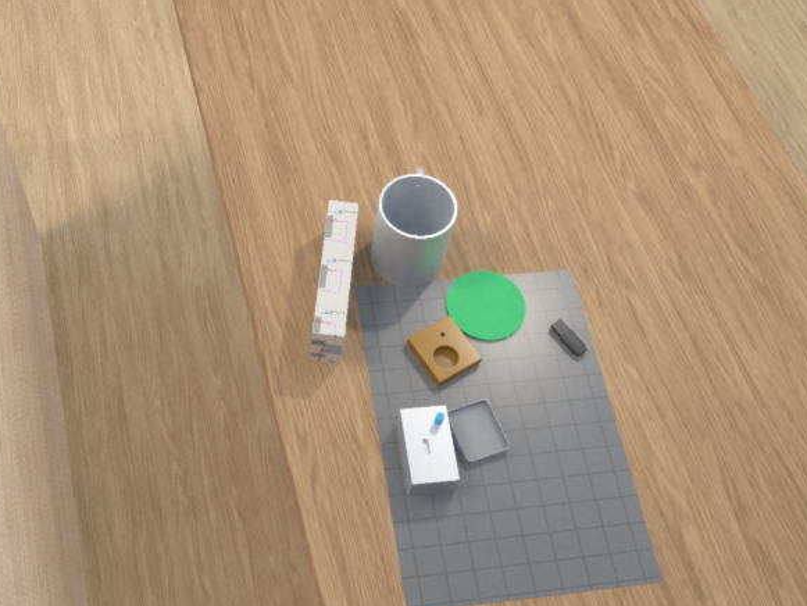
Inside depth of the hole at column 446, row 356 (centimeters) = 1.2
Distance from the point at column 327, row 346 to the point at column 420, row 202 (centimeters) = 22.1
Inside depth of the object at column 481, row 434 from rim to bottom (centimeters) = 0.8
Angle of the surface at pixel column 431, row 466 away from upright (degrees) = 90
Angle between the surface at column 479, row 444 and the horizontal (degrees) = 0
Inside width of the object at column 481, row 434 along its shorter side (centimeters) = 5.0
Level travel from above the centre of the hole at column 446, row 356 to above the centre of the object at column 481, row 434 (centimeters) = 9.3
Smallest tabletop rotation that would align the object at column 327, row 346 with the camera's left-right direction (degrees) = 86
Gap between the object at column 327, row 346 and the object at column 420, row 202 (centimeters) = 2.2
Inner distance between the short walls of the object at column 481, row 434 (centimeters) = 6.1
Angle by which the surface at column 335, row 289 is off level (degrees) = 0
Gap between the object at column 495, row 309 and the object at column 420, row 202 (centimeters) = 2.2
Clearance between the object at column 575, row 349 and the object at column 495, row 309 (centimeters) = 3.2
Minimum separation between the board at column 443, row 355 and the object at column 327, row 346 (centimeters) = 7.4
